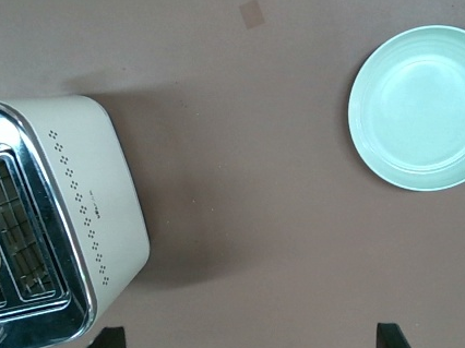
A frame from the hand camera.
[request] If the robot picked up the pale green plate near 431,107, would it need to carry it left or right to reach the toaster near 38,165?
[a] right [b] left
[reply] [b] left
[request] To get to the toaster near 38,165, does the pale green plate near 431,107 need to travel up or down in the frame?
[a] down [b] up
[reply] [a] down
